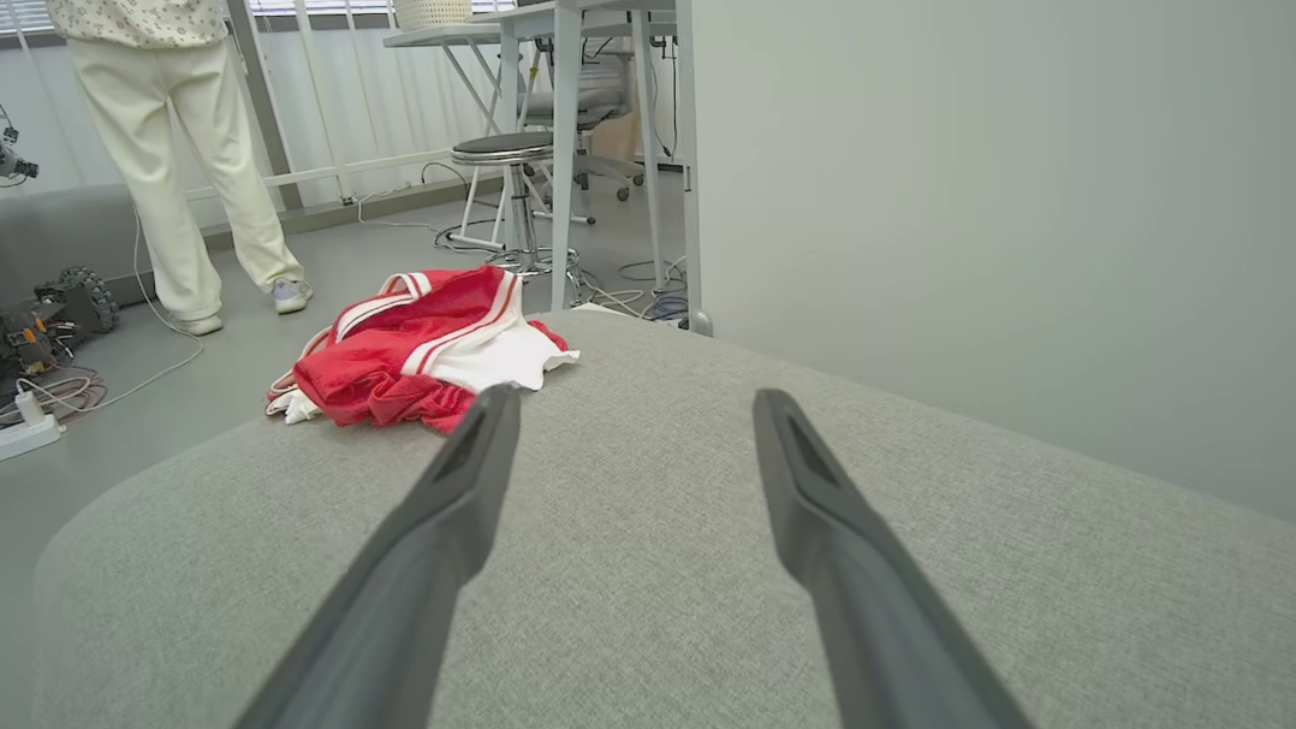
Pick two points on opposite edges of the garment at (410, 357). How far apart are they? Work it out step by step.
Actual span ≈ 20.6 cm
Endpoints: (284, 415), (520, 307)
Apparent span = √((520 − 284)² + (415 − 307)²) = 260 px
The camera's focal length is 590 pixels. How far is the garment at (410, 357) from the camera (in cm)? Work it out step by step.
Depth = focal length × actual span / apparent span = 590 × 20.6 / 260 = 46.7 cm
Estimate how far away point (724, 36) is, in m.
0.685
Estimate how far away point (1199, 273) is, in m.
0.429
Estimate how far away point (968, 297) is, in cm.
57.0
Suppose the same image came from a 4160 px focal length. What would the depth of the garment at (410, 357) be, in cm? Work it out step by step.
Depth = focal length × actual span / apparent span = 4160 × 20.6 / 260 = 329.6 cm
